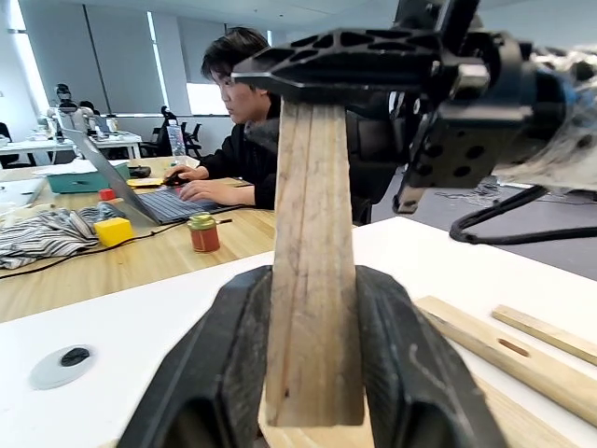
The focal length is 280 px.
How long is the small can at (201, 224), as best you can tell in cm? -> Best guess, 7.6 centimeters.
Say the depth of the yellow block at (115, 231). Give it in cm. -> I'd estimate 57.0 centimeters.
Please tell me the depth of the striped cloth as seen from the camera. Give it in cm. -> Estimated at 55.3 centimeters.
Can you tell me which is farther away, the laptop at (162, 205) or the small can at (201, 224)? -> I think the laptop.
